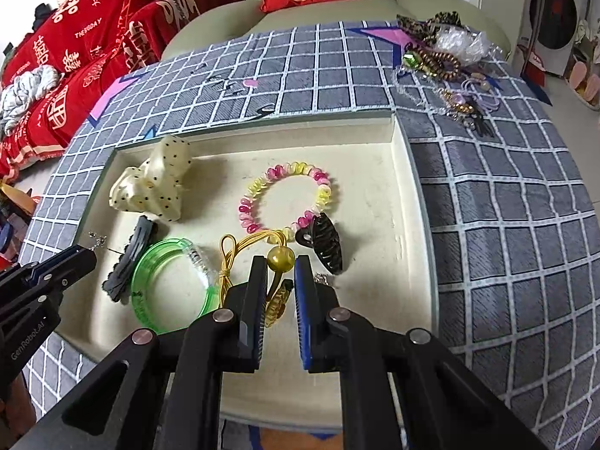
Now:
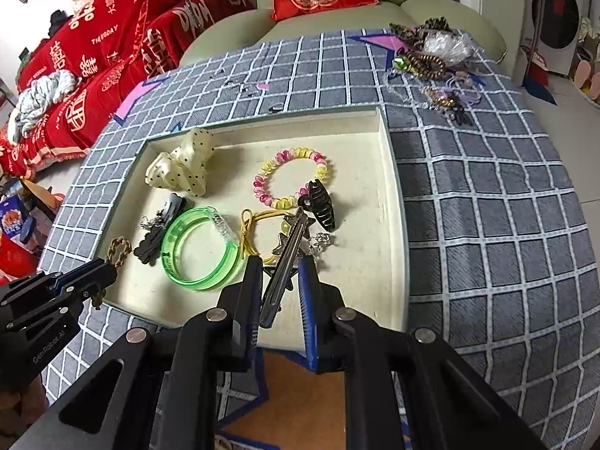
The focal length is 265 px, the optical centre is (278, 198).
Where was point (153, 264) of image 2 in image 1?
[124, 303]
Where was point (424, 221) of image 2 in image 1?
[448, 259]
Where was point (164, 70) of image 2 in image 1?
[146, 64]
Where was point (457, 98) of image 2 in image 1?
[475, 103]
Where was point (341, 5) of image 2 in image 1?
out of view
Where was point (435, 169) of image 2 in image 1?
[458, 191]
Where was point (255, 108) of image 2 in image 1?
[241, 109]
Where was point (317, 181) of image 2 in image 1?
[320, 214]
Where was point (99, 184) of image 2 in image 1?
[68, 196]
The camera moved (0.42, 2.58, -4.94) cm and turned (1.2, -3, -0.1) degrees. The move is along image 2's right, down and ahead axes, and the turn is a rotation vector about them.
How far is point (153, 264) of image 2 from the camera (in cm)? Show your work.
Match in image 1: (124, 303)
Lens distortion: too large to triangulate
Depth by eye ~ 24.0 cm
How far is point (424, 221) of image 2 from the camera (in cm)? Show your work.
Match in image 1: (448, 259)
Lens distortion: too large to triangulate
Depth by eye ~ 19.3 cm
